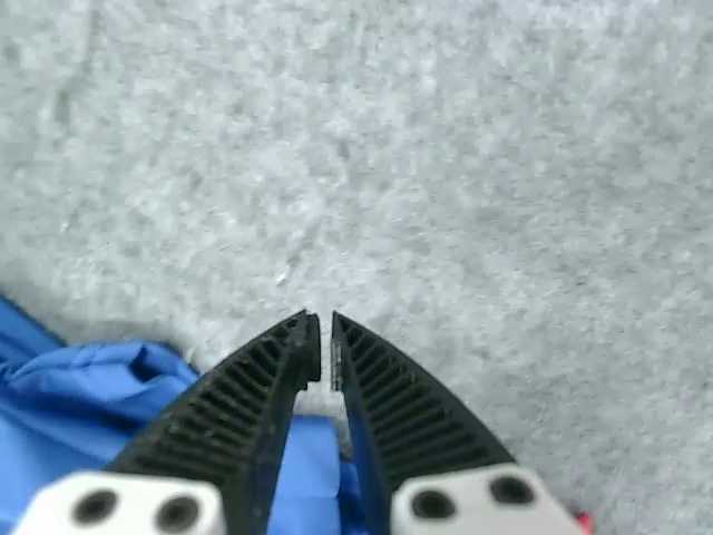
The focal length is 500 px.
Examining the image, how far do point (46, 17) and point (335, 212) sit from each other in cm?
10.1

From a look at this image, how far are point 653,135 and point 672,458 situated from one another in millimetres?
132

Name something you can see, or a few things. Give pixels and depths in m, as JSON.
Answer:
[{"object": "blue shirt", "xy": [77, 401], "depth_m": 0.183}]

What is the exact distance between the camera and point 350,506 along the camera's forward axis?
0.199 meters

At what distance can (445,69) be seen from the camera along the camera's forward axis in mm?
150

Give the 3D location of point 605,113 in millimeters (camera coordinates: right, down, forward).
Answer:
(77, -44, 152)

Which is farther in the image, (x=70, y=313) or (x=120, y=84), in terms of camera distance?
(x=70, y=313)

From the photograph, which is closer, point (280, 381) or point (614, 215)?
point (280, 381)

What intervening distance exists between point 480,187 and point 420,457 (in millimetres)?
100

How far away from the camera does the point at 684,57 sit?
0.478 feet

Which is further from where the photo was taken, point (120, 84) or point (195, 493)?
point (120, 84)

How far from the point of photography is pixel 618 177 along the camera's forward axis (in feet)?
0.524

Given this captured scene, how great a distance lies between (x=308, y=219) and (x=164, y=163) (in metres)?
0.049

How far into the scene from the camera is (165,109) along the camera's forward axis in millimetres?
155

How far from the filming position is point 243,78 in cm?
15.1

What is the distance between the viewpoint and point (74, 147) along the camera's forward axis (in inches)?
6.29

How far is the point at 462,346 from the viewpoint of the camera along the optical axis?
0.606 ft

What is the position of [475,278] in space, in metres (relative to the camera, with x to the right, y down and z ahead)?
(0.043, 0.006, 0.174)
